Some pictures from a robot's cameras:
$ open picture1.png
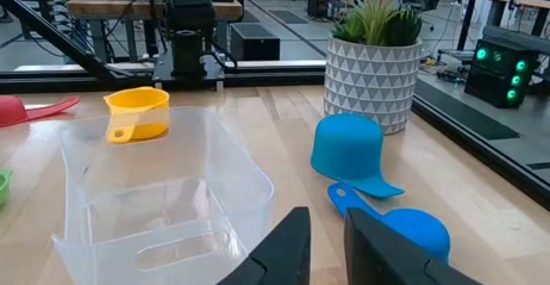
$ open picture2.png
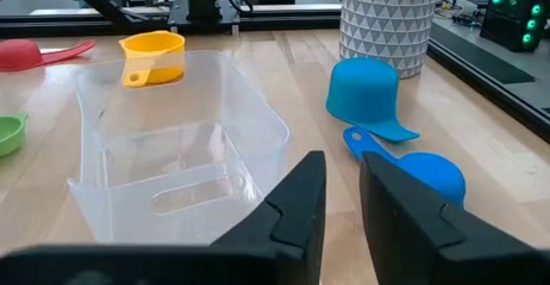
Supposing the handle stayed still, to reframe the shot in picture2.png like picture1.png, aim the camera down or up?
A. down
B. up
B

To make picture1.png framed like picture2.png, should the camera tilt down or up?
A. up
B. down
B

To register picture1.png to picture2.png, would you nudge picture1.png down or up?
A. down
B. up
B

